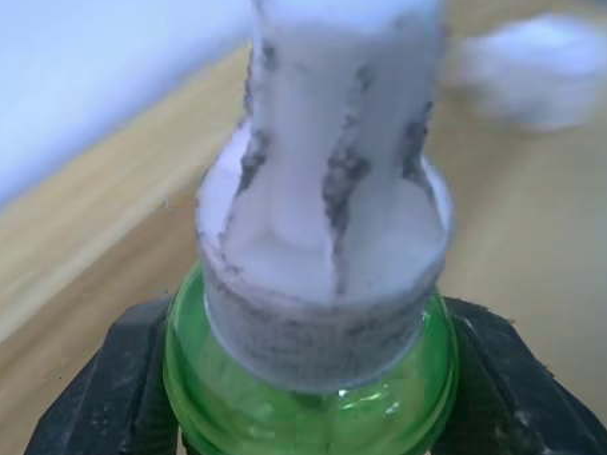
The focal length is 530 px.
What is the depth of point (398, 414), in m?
0.066
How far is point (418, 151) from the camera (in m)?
0.053
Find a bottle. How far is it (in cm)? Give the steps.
Position in the image: (311, 355)
Endpoints: (198, 235), (451, 235)
Size in the image = 451 − 198 = 253 px
Physical size ≈ 2.8 cm
Depth = focal length × physical size / size in the image = 530 × 2.8 / 253 = 5.9 cm
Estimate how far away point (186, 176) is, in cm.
26.1
